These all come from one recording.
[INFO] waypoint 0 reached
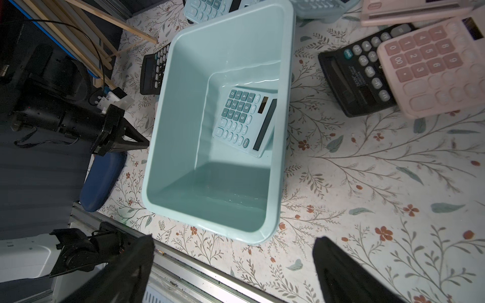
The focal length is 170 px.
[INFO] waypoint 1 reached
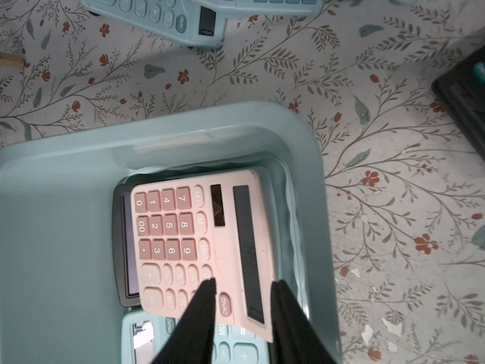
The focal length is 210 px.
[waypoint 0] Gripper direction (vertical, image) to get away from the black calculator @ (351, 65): down.
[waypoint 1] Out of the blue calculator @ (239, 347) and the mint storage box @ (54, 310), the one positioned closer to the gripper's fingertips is the blue calculator.
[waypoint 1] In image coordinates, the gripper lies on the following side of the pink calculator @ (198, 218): right.
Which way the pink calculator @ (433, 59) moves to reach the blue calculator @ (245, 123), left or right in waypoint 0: left.
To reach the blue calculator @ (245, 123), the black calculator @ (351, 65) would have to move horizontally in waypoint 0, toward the left.
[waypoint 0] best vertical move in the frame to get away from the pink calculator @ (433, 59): down
